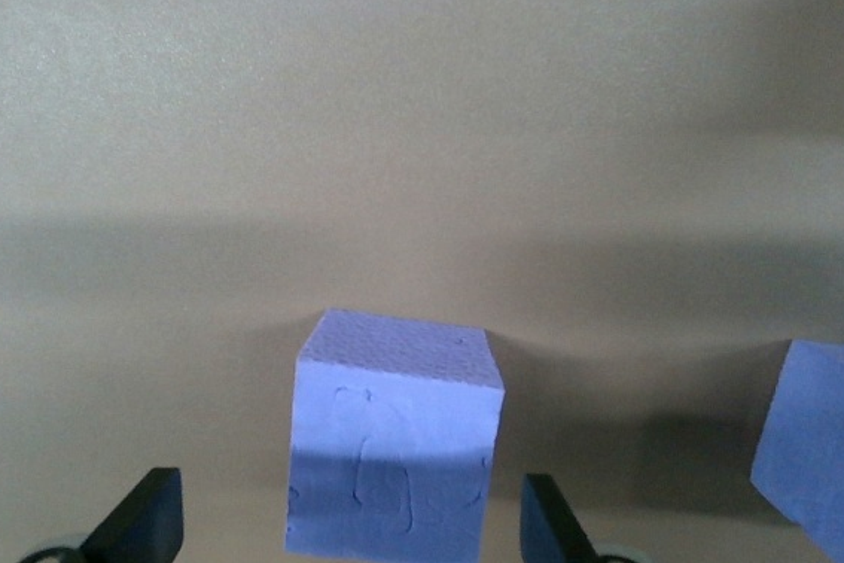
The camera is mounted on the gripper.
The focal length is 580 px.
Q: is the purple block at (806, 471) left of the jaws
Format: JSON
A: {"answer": false}
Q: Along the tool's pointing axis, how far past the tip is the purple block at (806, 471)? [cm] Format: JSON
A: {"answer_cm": 3}
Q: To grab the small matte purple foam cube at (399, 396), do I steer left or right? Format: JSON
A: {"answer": "right"}
